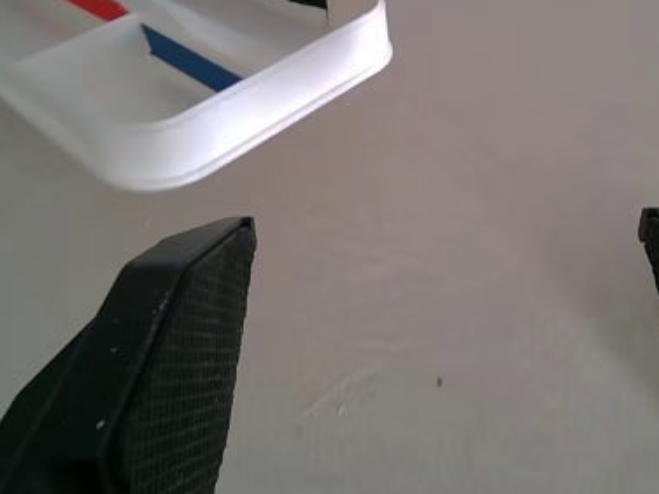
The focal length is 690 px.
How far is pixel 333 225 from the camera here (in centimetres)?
20.9

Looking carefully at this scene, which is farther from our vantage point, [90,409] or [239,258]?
[239,258]

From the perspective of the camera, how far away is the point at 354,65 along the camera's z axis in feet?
0.765

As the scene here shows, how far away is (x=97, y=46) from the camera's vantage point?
0.250 meters

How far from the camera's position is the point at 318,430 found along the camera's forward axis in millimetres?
171

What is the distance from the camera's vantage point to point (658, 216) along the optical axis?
0.096 meters

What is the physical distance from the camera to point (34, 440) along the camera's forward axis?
0.206 ft

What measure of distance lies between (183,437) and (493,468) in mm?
107

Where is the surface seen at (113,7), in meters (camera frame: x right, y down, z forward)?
(-0.084, -0.093, 0.269)

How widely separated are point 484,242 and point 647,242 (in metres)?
0.105

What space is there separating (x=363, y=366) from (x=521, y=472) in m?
0.046

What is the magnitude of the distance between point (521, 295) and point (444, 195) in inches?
1.65

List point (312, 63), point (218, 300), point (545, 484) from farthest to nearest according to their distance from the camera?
1. point (312, 63)
2. point (545, 484)
3. point (218, 300)

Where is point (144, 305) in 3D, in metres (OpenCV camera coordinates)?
(-0.019, 0.006, 0.074)

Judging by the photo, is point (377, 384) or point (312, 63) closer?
point (377, 384)

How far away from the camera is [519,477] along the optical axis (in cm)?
16.0

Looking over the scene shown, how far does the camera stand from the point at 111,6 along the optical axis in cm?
27.0

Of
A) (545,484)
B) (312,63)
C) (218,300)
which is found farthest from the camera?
(312,63)

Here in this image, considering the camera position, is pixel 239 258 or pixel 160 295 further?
pixel 239 258

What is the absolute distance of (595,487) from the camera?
15.6 cm

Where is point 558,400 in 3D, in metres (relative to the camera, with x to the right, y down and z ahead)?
(0.057, 0.038, 0.171)
